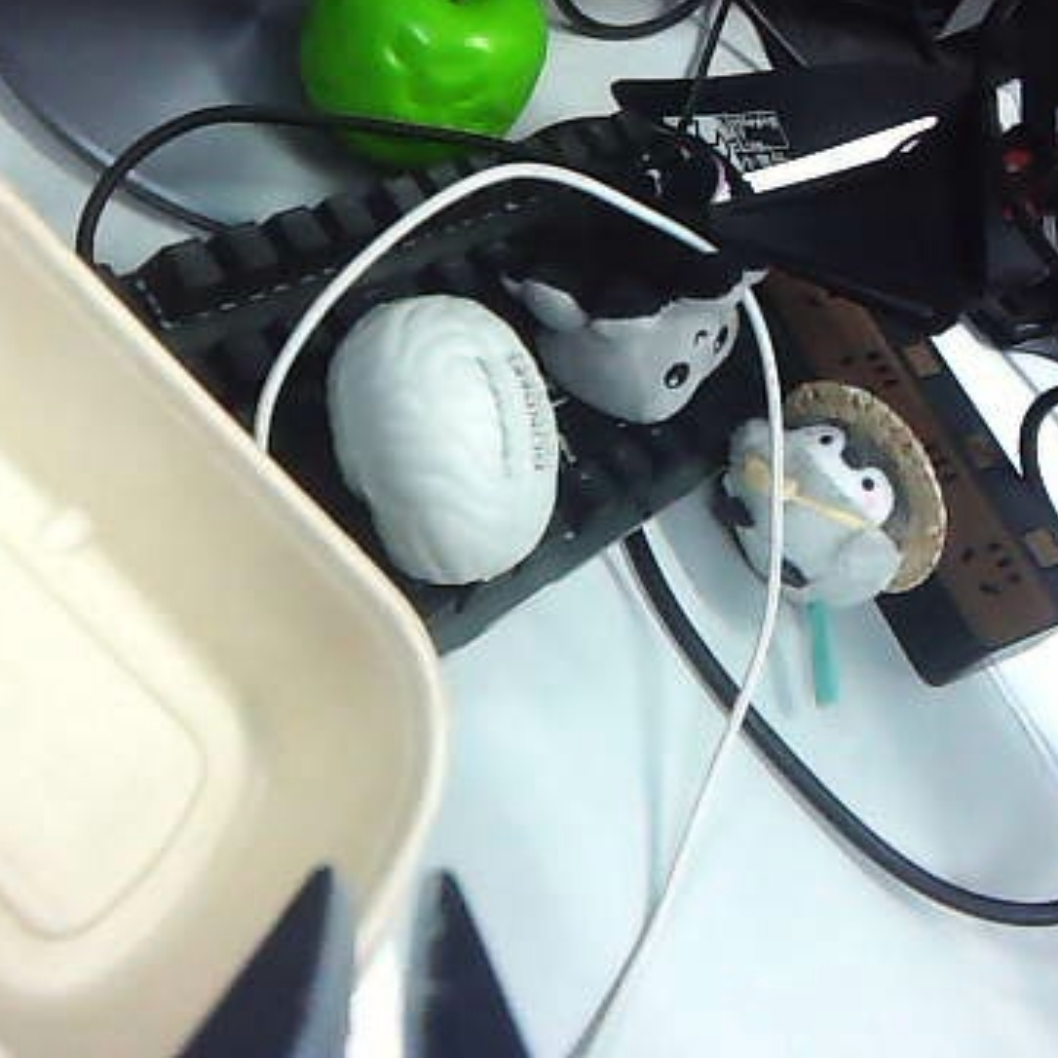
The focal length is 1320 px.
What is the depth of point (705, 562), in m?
0.451
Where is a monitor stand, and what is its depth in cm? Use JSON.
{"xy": [121, 13], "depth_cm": 44.4}
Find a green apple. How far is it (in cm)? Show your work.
Position in the image: (425, 27)
Endpoints: (310, 4), (544, 38)
Apparent size = √((544 - 310)² + (38 - 4)²) = 236 px
Actual size ≈ 7.7 cm
Distance = focal length × actual size / apparent size = 1320 × 7.7 / 236 = 43.1 cm
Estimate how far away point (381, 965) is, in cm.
32.0
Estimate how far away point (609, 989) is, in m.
0.347
